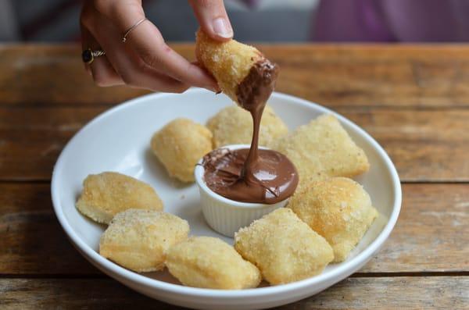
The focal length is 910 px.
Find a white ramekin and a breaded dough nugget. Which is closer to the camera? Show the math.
White ramekin: pixel (228, 208), depth: about 61.9 cm
Breaded dough nugget: pixel (283, 247), depth: about 56.0 cm
Compare the depths: 56.0 < 61.9
Answer: breaded dough nugget
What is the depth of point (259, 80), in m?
0.577
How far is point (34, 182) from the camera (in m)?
0.689
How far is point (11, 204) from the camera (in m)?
0.661
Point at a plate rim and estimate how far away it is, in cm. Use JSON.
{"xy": [215, 292], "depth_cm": 52.7}
